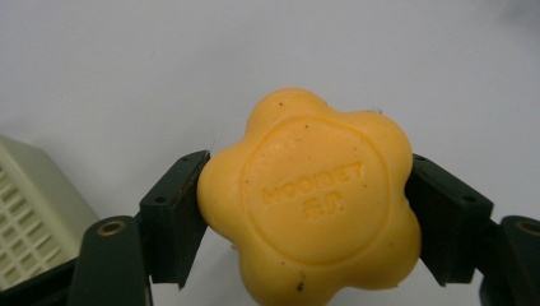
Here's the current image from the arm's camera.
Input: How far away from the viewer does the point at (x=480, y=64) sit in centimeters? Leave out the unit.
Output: 19.1
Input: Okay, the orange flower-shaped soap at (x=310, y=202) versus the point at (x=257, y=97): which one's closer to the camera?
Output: orange flower-shaped soap at (x=310, y=202)
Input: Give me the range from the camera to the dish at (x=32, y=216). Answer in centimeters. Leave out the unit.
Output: 14.3
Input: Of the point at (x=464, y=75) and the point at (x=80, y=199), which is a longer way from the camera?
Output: point at (x=464, y=75)
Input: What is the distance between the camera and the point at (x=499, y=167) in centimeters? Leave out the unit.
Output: 16.4
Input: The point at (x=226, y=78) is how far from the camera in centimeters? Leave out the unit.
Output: 19.1
